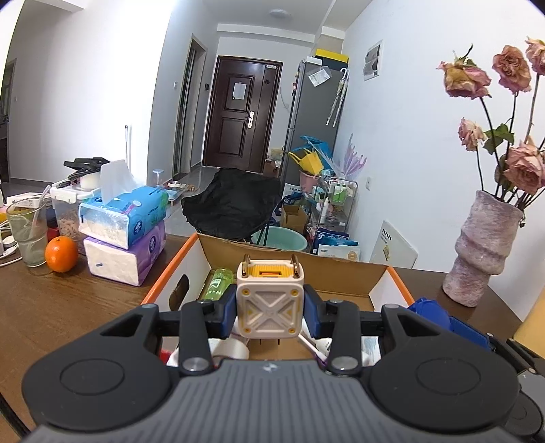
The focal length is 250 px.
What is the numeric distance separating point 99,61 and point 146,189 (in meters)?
2.867

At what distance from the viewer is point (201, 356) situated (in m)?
0.063

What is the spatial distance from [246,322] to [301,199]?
2587mm

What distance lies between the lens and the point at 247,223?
1516mm

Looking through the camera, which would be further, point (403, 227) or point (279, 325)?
point (403, 227)

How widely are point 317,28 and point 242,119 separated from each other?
2.125 metres

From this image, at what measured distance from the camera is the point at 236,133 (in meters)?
4.381

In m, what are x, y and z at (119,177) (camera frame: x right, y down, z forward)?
(-0.239, -0.078, 0.346)

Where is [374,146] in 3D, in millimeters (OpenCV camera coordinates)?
(759, -599, 1715)

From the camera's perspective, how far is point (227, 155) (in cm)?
453.5

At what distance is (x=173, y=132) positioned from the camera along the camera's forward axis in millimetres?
3037

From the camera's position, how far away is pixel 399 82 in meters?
1.332

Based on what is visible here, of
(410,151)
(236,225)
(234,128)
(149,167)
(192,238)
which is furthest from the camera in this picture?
(234,128)

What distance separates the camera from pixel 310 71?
8.124ft

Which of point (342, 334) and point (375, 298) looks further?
point (375, 298)

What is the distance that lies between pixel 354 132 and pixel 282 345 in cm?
226.9

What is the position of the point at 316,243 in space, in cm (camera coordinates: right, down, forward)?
(33.6, 12.5, 190.2)

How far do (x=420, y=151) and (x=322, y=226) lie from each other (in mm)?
1063

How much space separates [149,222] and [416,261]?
1123 mm

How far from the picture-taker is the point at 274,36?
3.496 metres

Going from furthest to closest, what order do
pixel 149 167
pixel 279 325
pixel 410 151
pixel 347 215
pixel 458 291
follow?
pixel 149 167, pixel 347 215, pixel 410 151, pixel 458 291, pixel 279 325

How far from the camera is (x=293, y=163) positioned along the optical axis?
2.875 metres

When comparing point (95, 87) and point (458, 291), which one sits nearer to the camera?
point (458, 291)
